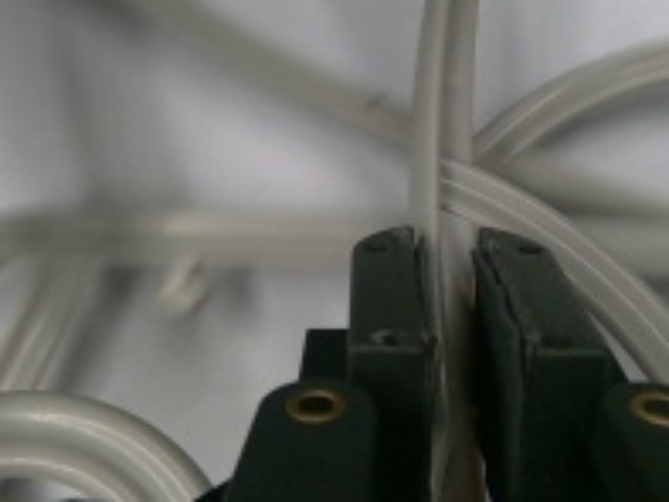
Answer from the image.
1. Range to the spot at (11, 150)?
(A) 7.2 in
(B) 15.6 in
A
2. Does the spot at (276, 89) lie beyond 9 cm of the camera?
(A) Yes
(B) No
A
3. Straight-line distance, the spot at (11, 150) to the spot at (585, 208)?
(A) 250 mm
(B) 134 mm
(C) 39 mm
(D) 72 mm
B
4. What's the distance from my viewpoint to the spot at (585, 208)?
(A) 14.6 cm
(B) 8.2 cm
A
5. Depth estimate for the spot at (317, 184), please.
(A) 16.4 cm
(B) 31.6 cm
A
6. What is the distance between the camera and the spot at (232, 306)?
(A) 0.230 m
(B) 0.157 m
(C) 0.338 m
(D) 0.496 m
B
